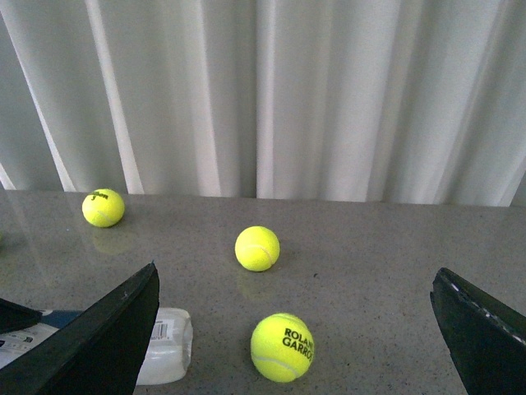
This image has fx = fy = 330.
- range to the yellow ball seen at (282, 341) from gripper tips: 0.256 metres
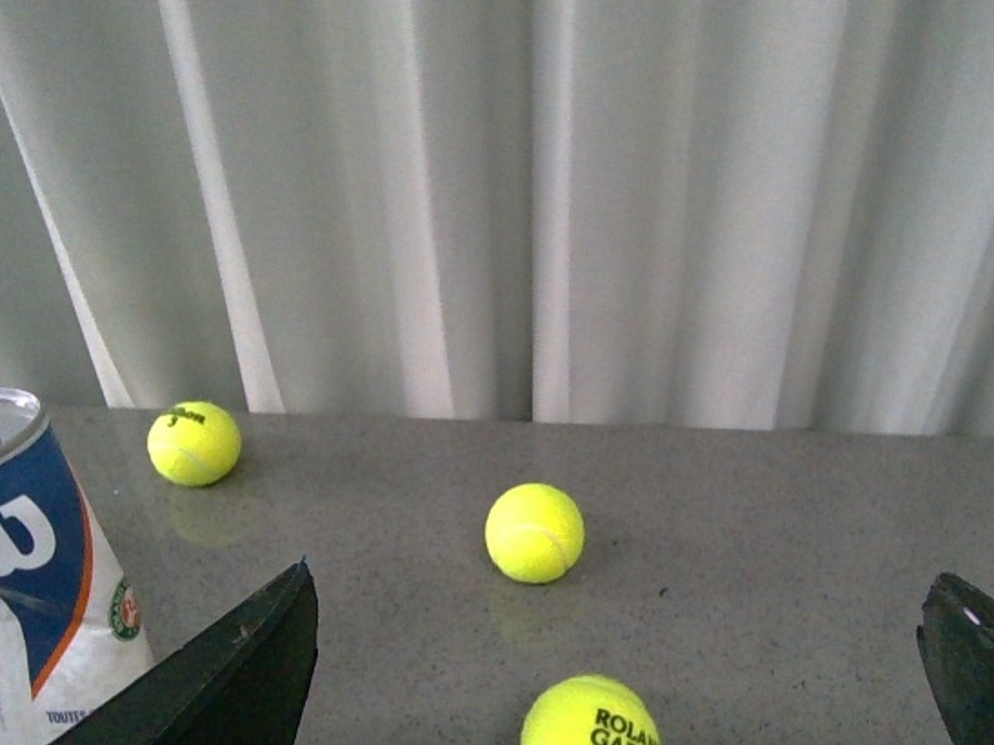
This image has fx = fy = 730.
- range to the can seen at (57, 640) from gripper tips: 0.275 metres
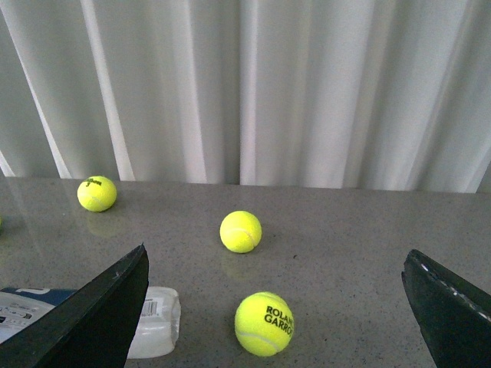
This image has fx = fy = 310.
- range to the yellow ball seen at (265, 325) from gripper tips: 0.257 metres
